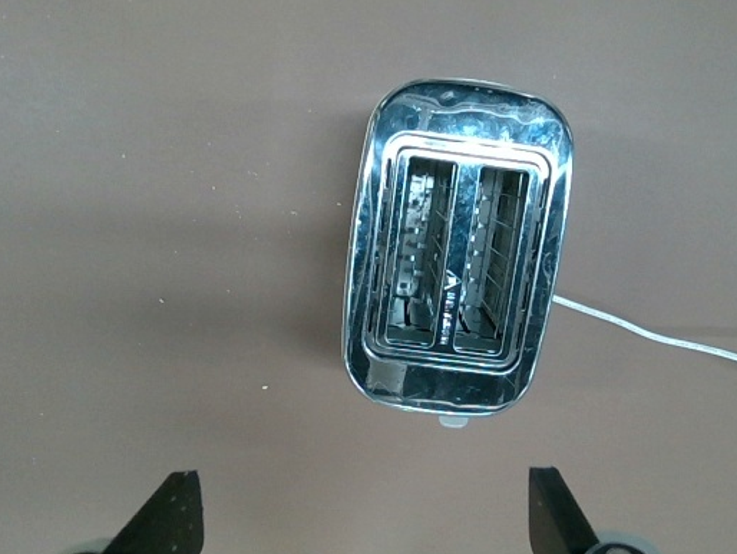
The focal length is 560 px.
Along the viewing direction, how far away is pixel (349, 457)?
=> 62.6cm
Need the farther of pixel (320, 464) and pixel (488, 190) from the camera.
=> pixel (320, 464)
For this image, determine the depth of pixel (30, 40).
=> 56.5cm
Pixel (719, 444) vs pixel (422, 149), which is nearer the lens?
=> pixel (422, 149)
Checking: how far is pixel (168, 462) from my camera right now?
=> 63.8cm
